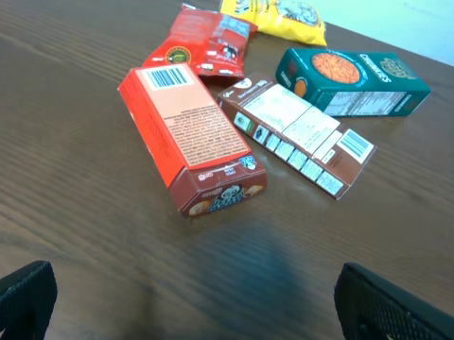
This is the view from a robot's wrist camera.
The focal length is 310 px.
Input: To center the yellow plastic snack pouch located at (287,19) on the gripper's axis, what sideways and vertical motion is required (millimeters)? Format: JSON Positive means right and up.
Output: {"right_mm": 132, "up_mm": 74}
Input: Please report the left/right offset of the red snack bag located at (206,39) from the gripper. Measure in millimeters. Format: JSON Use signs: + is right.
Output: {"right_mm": 15}
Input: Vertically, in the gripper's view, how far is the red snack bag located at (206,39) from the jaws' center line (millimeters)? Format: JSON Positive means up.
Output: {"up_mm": 53}
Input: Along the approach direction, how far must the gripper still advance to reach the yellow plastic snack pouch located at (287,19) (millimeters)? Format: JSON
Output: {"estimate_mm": 413}
